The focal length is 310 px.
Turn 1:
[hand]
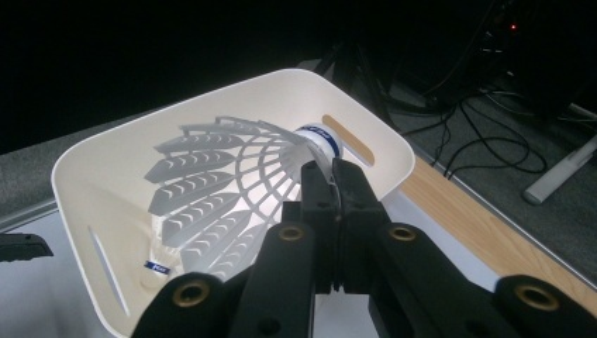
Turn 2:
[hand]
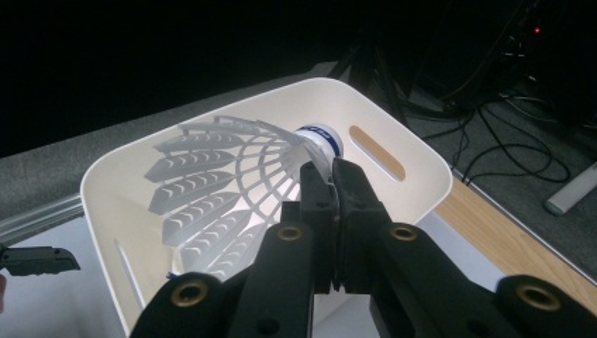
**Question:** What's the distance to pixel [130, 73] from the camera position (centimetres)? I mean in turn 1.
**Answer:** 114.0

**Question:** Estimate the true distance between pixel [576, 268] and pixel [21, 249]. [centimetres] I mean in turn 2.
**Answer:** 147.2

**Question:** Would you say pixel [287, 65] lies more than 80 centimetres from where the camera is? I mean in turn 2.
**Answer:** Yes

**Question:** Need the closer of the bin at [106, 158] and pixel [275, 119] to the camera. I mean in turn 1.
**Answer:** bin at [106, 158]

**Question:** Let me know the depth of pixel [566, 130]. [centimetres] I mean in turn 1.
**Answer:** 157.6

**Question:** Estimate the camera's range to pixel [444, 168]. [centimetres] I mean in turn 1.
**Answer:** 134.8

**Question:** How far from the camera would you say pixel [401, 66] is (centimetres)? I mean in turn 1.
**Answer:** 150.5

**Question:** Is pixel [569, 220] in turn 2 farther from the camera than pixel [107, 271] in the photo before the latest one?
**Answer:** Yes

